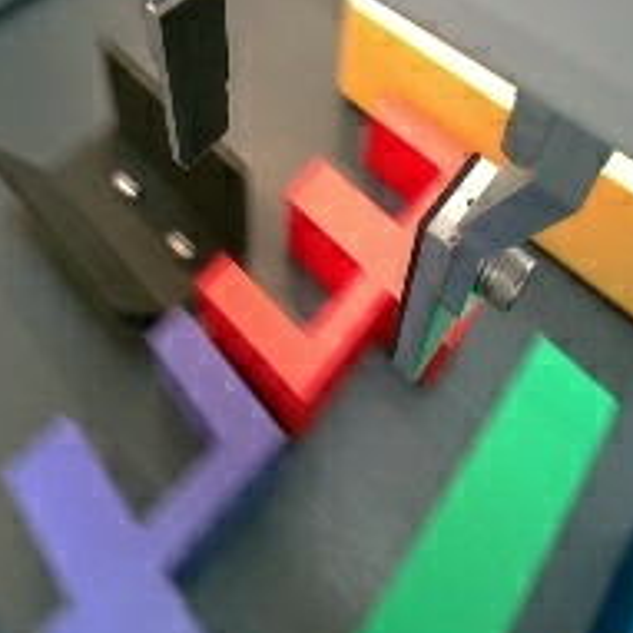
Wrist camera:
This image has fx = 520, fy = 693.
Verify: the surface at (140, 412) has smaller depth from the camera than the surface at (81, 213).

yep

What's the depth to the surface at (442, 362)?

26.4 centimetres

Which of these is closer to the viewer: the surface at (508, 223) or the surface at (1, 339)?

the surface at (508, 223)

